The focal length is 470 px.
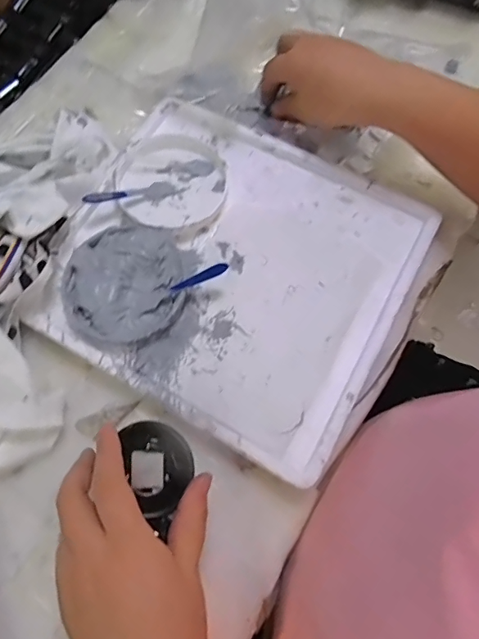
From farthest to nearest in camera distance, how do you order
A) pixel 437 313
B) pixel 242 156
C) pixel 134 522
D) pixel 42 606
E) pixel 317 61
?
pixel 437 313, pixel 242 156, pixel 317 61, pixel 42 606, pixel 134 522

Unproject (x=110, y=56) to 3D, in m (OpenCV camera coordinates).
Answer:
(-0.141, -0.285, 0.490)

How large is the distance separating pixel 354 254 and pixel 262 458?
18.0 cm

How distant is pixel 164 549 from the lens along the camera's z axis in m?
0.26

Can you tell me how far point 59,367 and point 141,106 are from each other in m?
0.28

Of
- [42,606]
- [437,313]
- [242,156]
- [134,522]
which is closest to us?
[134,522]

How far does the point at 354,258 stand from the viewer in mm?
398

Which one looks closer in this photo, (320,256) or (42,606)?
(42,606)

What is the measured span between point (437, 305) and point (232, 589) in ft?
3.26

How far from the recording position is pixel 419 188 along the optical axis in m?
0.45

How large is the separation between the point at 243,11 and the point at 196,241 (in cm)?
20.1

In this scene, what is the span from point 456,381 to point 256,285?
0.28 metres

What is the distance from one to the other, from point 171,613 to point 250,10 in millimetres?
442

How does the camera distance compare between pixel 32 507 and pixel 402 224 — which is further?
pixel 402 224

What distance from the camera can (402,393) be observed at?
0.52 m

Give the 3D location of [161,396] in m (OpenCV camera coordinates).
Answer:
(-0.058, 0.056, 0.348)

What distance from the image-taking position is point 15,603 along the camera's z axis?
31.6cm

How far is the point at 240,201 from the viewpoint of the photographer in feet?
1.35

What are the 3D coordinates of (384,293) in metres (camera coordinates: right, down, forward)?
(0.112, -0.021, 0.385)

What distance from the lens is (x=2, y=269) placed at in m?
0.35

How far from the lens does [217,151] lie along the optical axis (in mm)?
431

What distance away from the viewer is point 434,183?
448mm

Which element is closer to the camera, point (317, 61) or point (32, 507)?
point (32, 507)
